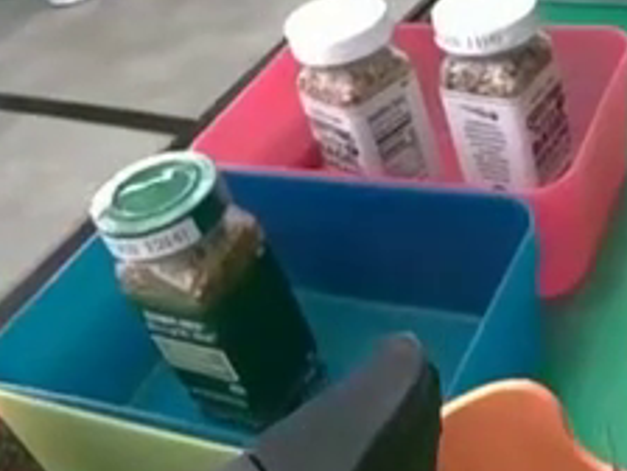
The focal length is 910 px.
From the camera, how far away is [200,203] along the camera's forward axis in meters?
0.35

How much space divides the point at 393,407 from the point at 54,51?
349.2 cm

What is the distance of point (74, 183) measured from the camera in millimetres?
2642

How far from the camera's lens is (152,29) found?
10.892 feet

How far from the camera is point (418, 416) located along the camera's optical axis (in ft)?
0.29

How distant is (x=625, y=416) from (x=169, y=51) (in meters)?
2.92

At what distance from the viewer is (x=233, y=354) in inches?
14.75

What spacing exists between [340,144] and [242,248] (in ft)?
0.35

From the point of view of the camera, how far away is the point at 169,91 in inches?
114.89

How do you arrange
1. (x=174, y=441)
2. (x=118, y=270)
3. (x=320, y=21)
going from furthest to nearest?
(x=320, y=21), (x=118, y=270), (x=174, y=441)

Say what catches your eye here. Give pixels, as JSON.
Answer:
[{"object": "magenta tray", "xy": [572, 158]}]

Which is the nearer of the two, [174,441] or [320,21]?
[174,441]

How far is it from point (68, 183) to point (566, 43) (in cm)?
233.0

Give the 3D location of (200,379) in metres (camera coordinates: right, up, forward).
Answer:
(-0.044, -0.060, 0.399)

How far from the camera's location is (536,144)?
0.41 m

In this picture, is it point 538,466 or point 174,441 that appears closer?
point 538,466

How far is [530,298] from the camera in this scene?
354 millimetres

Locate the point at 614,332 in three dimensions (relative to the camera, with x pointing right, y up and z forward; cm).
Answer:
(13.3, -4.3, 38.7)
